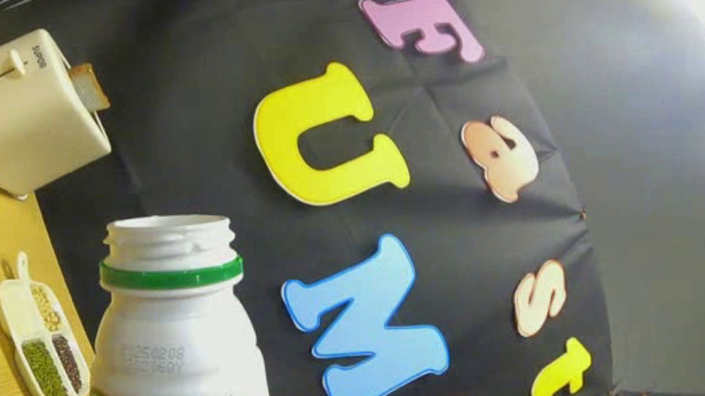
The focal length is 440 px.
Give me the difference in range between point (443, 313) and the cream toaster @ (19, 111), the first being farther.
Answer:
Approximately 51.7cm
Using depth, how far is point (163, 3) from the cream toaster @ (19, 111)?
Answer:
Approximately 60.0cm
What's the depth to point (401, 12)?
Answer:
Approximately 98.9cm
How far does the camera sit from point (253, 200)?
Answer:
Approximately 75.0cm
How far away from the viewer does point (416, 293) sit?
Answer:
Approximately 82.0cm
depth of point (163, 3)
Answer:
Approximately 78.1cm
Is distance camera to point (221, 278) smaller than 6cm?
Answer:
No
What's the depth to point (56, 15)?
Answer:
Approximately 69.8cm
